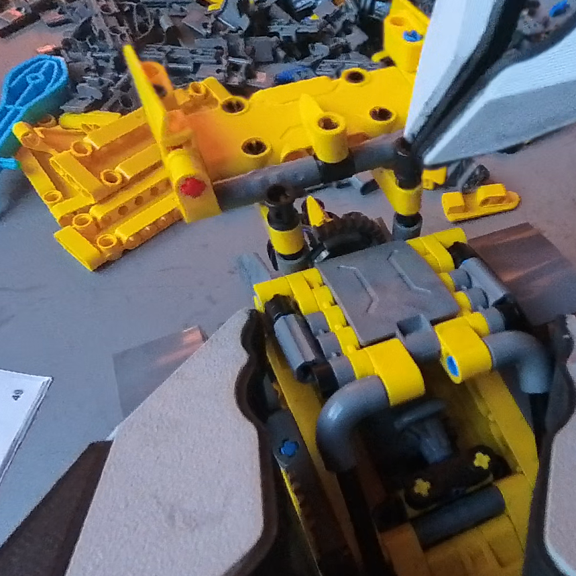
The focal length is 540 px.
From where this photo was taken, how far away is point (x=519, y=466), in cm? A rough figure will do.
about 12 cm
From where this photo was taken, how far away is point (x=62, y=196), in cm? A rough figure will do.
about 27 cm
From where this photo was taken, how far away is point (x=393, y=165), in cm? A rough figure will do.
about 13 cm
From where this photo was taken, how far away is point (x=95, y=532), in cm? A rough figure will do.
about 8 cm
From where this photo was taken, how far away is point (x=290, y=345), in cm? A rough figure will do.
about 12 cm
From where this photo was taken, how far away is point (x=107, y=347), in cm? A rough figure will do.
about 22 cm
